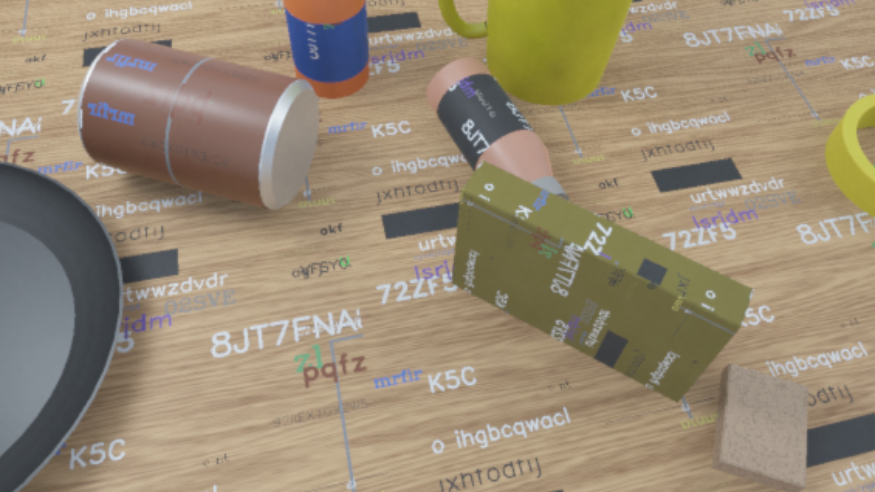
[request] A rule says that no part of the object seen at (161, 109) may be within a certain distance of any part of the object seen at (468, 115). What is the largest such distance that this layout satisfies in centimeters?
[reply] 6.8
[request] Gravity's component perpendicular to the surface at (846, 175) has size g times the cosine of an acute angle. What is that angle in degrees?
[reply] 90
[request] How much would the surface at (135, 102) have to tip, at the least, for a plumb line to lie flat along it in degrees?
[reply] 57
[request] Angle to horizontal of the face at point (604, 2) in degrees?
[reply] 88
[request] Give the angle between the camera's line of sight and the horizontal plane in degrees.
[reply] 58
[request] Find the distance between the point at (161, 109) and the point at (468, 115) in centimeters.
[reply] 16.6
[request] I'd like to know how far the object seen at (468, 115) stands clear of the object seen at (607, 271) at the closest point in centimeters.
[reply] 2.3
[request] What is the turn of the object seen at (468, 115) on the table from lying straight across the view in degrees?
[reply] 63
